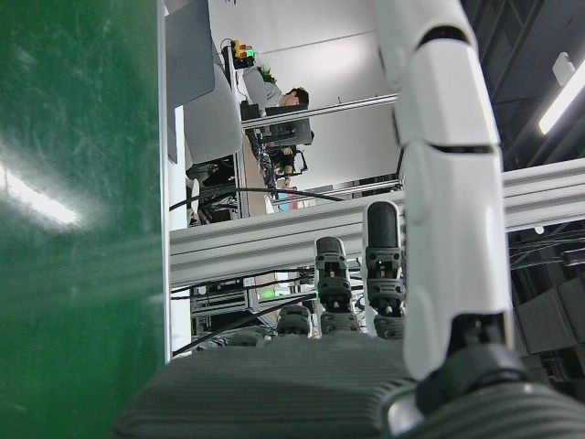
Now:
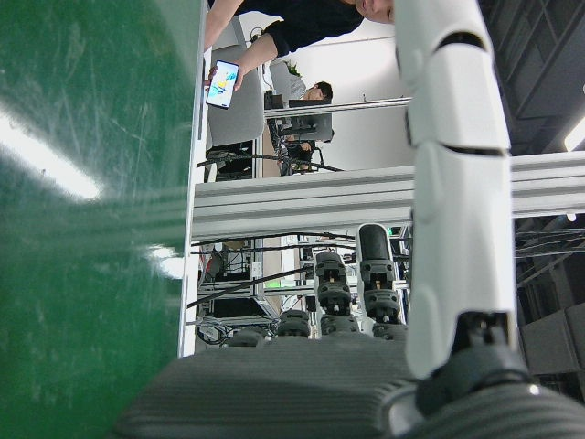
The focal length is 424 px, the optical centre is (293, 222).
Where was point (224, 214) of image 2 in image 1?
[206, 258]
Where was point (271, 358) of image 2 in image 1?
on the gripper
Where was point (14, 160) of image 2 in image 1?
out of view
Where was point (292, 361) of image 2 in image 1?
on the gripper
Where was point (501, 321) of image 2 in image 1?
on the gripper
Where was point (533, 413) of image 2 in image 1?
on the gripper
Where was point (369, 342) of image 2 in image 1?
on the gripper
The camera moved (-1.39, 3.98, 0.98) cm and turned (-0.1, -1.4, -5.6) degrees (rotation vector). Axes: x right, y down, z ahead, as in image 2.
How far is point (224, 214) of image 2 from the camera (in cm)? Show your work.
Match in image 1: (206, 258)
Lens distortion: small
Without the rotation = (206, 258) rotated by (0.1, 1.4, 5.6) degrees = (214, 249)
Shift in y = 249 - 214 = 35 px
Pixels from centre = 249 - 222 = 27 px
Depth = (focal length * move down - pixels from centre * move ahead) / shift = (424 * 3.98 - 27 * 0.98) / 35 = (1687.52 - 26.46) / 35 = 1661.06 / 35 = 47.5 cm
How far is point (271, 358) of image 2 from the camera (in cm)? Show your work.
Match in image 1: it moves with the camera, so can't triangulate
Depth: about 10.2 cm
